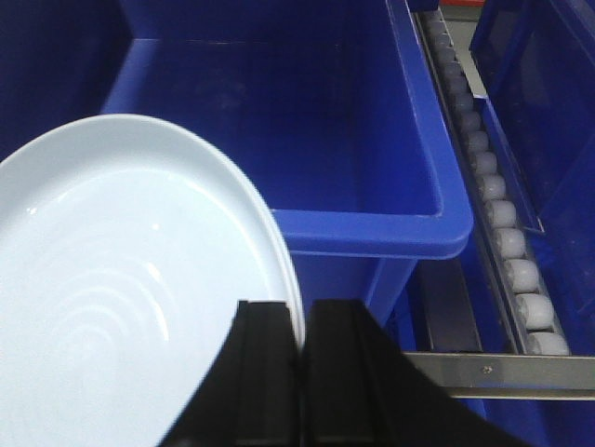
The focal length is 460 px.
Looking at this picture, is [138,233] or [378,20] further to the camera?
[378,20]

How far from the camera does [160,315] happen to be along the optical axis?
0.480 ft

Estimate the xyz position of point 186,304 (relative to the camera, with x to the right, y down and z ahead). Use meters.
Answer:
(-0.035, 0.030, 0.145)

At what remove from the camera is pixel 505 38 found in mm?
534

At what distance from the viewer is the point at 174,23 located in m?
0.626

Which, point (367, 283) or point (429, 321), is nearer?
point (367, 283)

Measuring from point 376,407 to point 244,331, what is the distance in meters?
0.033

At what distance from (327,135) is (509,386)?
0.307 m

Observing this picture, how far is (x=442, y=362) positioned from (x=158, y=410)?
271 millimetres

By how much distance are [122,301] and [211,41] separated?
0.562 m

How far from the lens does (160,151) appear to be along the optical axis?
6.10 inches

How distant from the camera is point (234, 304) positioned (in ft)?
0.456

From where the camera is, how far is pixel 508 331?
1.340 feet

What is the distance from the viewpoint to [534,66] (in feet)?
1.524

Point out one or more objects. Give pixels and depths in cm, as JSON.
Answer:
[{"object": "blue bin", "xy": [373, 224], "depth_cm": 22.9}, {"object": "plates", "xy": [120, 279], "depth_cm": 15.3}]

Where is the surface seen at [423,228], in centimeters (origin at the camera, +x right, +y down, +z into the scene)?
(6.3, 1.0, 22.9)

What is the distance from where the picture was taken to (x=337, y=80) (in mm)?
597

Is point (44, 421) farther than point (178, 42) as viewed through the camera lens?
No
